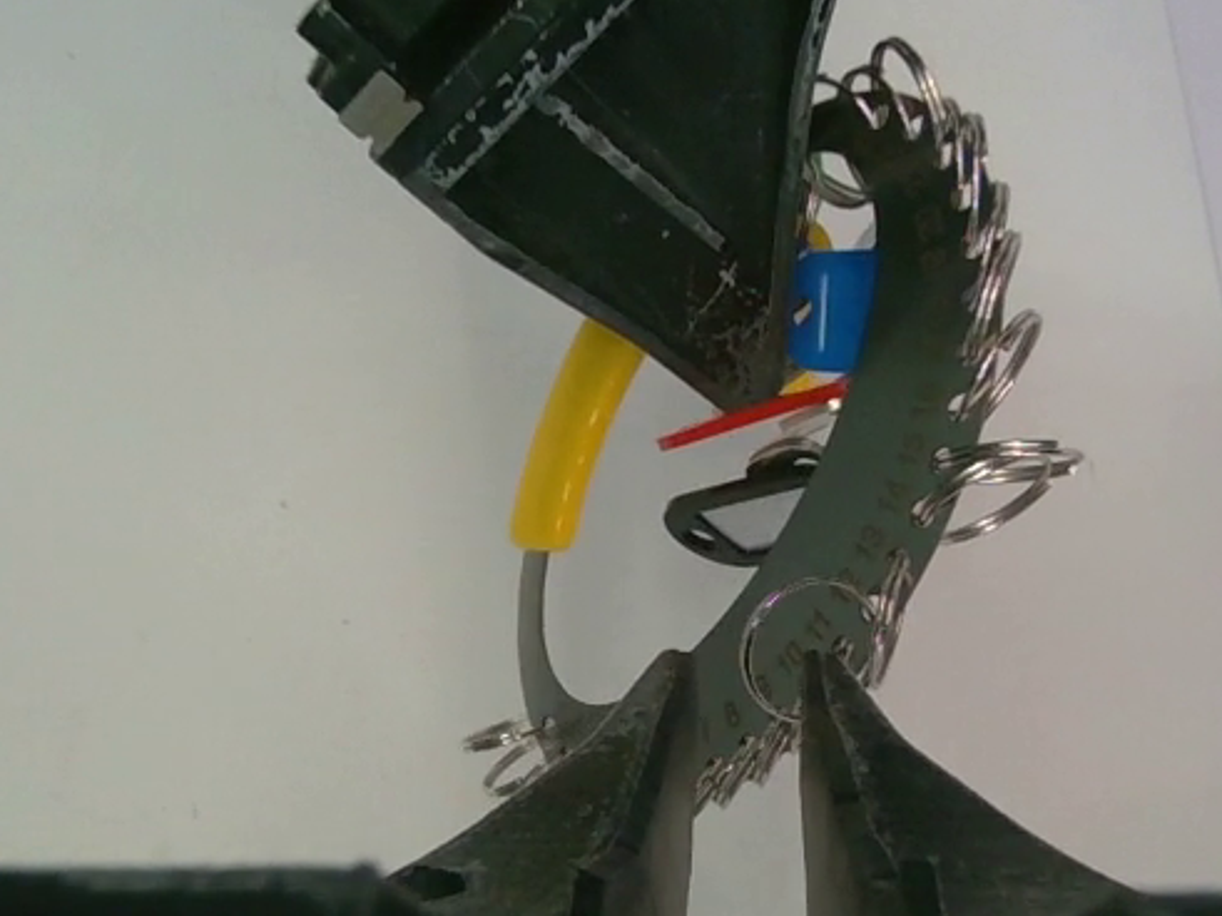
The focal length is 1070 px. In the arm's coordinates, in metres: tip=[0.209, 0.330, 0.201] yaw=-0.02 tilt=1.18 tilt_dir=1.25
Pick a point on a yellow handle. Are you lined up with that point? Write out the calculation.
Yellow handle: pixel (598, 367)
Spot straight below the gripper: (335, 715)
Gap right in the picture: about -0.002 m
Gap up in the picture: about 0.057 m
Picture right, in the arm's axes = (cos(yaw), sin(yaw)) = (cos(-0.02), sin(-0.02)) = (1.000, -0.020)
Picture up, in the arm's axes = (-sin(yaw), cos(yaw)) = (0.020, 1.000)
Move = gap right * picture right + gap up * picture up = -0.002 * (1.000, -0.020) + 0.057 * (0.020, 1.000) = (-0.001, 0.057) m
Goal = tip + move = (0.209, 0.330) + (-0.001, 0.057) = (0.208, 0.387) m
Length of the move = sqrt((-0.001)^2 + 0.057^2) = 0.057 m
Lined up (within 0.02 m)? 0.057 >= 0.02, so no
